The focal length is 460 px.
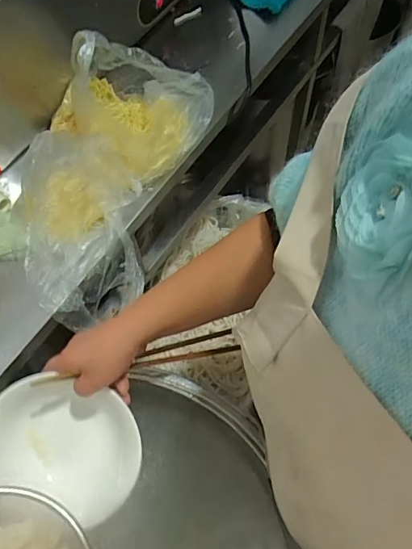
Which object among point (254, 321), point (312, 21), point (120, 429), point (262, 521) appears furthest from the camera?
point (312, 21)

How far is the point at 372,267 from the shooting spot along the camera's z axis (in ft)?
0.776

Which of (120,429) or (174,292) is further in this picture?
(120,429)

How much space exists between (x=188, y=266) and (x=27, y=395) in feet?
0.761

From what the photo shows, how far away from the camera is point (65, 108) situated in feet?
2.513

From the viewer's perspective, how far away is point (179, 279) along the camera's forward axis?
47.2 centimetres

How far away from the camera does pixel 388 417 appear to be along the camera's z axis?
0.241 meters

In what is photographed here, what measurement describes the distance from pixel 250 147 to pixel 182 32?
10.57 inches

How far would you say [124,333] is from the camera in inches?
18.39

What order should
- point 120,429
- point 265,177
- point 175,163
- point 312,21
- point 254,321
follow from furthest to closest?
point 265,177
point 312,21
point 175,163
point 120,429
point 254,321

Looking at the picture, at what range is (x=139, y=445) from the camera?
0.526m

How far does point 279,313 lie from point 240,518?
44.4 centimetres

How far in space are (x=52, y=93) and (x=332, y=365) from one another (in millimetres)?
699

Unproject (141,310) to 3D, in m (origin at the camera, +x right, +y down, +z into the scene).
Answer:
(-0.065, 0.036, 0.466)

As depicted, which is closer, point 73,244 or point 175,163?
point 73,244

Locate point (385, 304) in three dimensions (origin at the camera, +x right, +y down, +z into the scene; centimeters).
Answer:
(9.0, 1.5, 23.5)

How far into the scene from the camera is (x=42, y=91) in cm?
75.4

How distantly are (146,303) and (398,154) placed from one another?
0.298 metres

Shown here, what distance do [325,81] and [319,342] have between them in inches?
50.13

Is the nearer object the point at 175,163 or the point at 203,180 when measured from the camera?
the point at 175,163

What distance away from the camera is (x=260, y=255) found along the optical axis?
471 millimetres

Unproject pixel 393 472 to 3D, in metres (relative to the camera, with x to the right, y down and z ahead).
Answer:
(0.095, 0.100, 0.235)

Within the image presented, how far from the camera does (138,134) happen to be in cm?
72.4
